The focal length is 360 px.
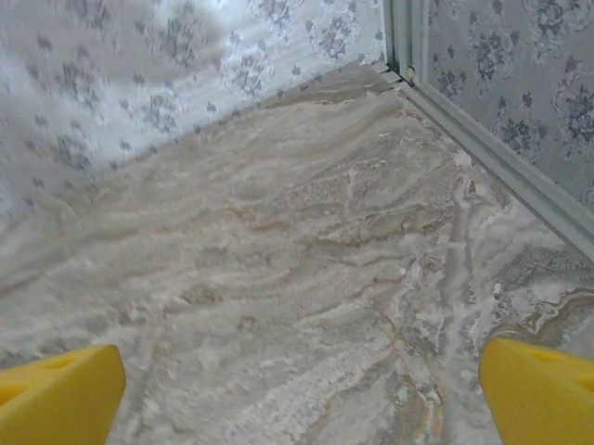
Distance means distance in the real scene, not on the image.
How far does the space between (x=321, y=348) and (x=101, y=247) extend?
0.832ft

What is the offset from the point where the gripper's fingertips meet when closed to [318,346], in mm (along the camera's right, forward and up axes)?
(13, 158, -50)

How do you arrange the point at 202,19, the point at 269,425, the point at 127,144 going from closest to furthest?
the point at 269,425 < the point at 202,19 < the point at 127,144

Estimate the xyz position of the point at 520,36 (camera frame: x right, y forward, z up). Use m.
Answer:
(0.185, 0.299, 0.155)

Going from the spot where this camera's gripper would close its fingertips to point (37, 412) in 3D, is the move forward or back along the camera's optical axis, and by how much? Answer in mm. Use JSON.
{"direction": "back", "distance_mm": 28}

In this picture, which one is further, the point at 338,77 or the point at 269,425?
the point at 338,77

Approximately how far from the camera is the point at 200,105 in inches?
17.50

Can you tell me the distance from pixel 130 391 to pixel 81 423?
0.220m

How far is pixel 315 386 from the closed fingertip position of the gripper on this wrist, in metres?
0.160

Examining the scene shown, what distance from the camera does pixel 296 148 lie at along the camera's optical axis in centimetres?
38.6

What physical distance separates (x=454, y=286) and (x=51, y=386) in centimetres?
24.3

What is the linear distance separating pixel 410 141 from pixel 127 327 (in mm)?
306

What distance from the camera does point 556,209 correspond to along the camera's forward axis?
294 millimetres

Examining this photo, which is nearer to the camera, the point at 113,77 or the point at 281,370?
the point at 281,370

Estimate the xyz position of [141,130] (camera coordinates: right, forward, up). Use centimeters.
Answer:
(-19.2, 44.1, 11.4)

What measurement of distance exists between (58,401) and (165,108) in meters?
0.418

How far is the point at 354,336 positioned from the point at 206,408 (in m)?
0.112

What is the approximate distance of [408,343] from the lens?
23.8 cm

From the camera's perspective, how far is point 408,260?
0.902 ft

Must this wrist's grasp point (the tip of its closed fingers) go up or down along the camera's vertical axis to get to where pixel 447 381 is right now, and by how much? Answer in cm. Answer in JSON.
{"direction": "down", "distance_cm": 6.1}

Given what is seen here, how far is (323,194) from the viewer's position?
33.7cm

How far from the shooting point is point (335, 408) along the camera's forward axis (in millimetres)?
225

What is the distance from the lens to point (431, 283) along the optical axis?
0.259 metres

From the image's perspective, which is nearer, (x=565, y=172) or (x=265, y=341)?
(x=265, y=341)

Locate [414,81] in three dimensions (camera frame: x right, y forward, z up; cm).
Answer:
(15.1, 46.9, 18.5)

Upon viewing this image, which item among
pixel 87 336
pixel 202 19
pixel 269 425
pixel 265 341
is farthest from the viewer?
pixel 202 19

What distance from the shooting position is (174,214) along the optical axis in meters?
0.370
